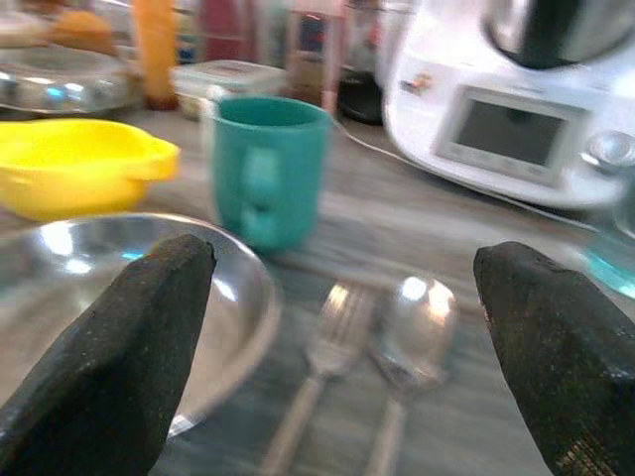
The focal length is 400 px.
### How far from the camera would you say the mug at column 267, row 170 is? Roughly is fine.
Roughly 9 inches.

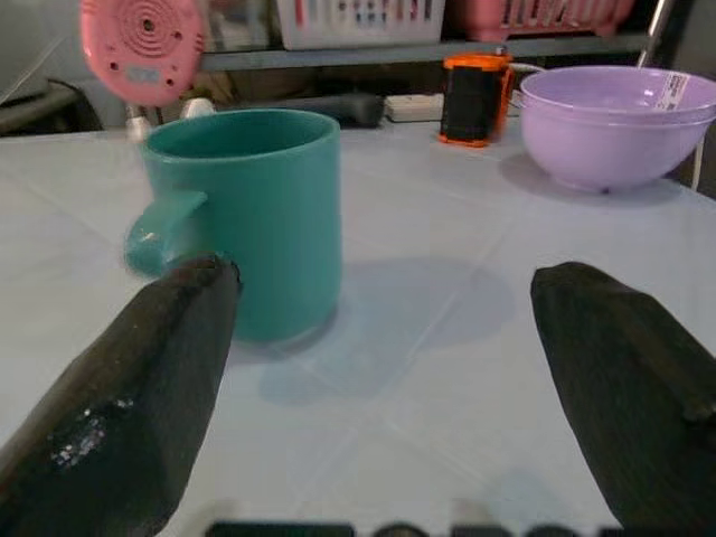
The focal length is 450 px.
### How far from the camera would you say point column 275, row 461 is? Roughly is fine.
Roughly 6 inches.

